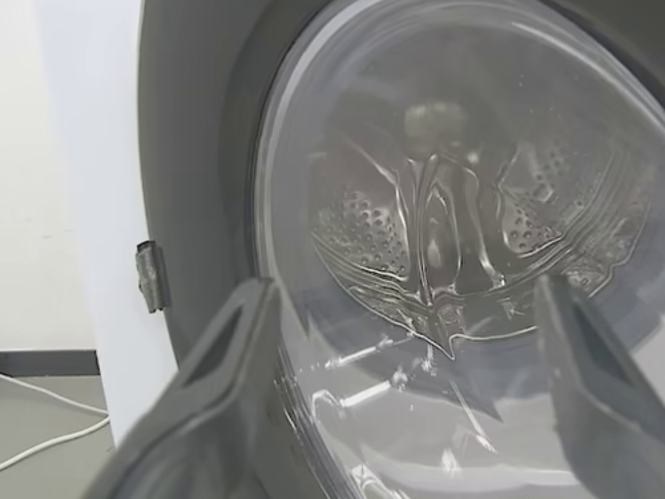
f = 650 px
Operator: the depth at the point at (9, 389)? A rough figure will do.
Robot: around 1.24 m
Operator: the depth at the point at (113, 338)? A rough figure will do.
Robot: around 0.52 m
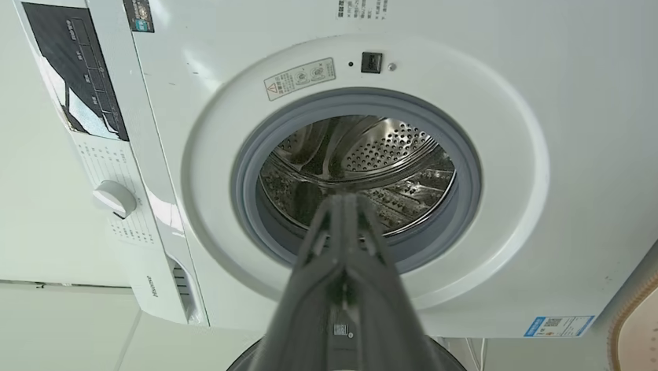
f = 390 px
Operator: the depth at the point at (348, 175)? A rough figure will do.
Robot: around 0.98 m
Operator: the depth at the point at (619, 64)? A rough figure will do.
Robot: around 0.40 m
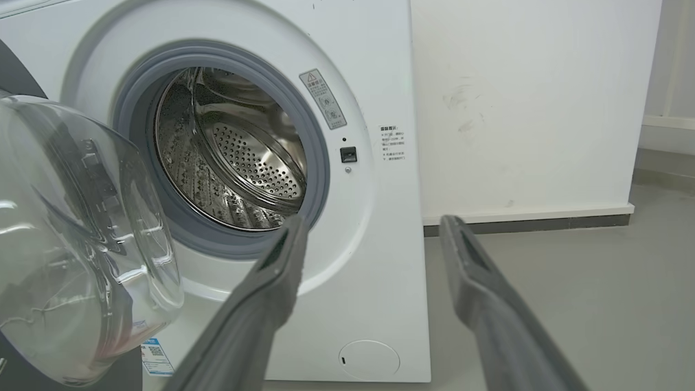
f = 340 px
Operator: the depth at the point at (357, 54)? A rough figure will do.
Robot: around 0.43 m
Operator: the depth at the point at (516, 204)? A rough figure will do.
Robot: around 1.07 m
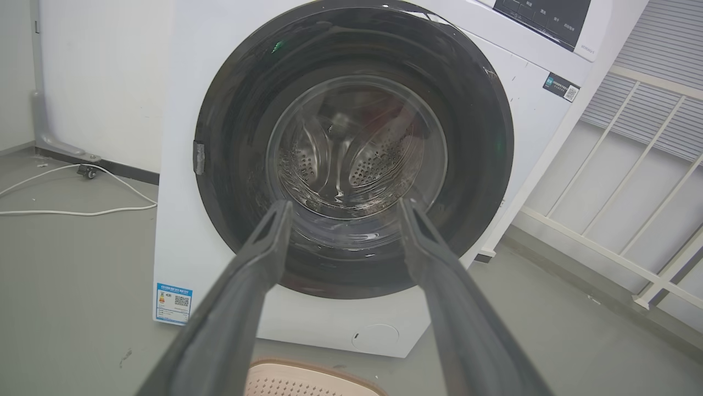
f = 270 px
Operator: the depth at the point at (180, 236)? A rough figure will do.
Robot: around 0.49 m
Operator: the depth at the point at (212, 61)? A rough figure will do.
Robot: around 0.37 m
